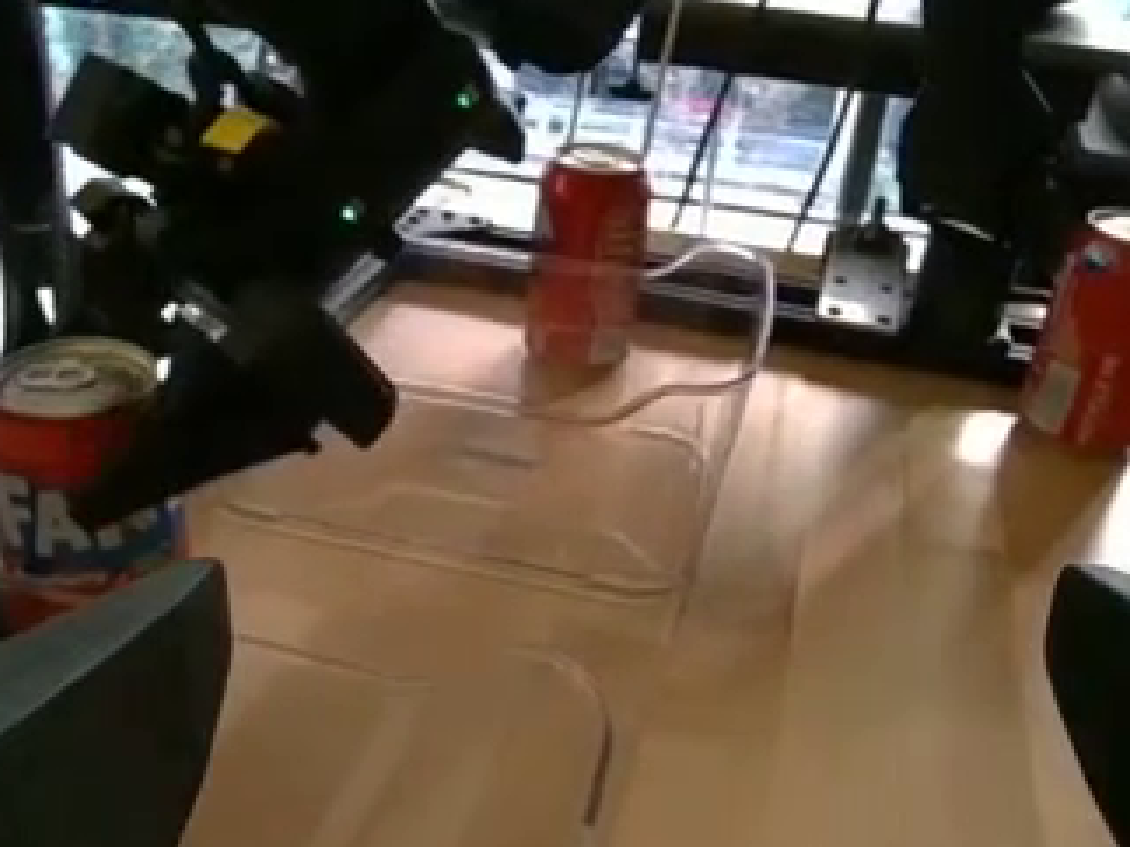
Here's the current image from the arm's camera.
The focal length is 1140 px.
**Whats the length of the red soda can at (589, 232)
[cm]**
12.5 centimetres

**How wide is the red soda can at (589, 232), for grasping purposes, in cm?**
5.8 centimetres

